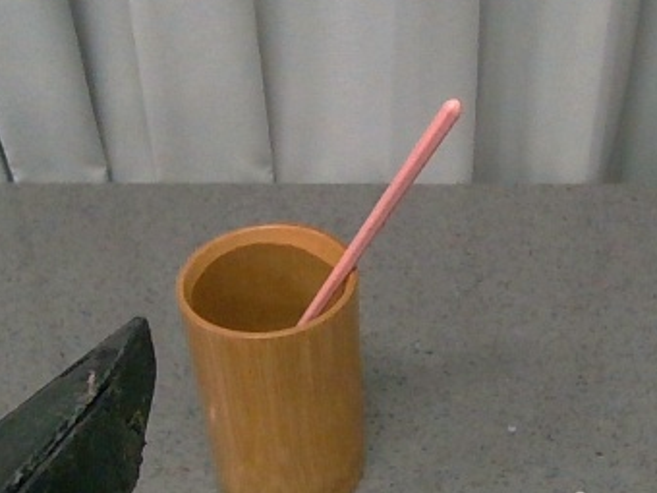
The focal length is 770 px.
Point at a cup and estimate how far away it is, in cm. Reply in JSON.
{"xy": [281, 387], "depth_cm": 33.1}
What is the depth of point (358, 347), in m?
0.37
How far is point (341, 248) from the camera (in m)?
0.37
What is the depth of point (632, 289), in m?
0.54
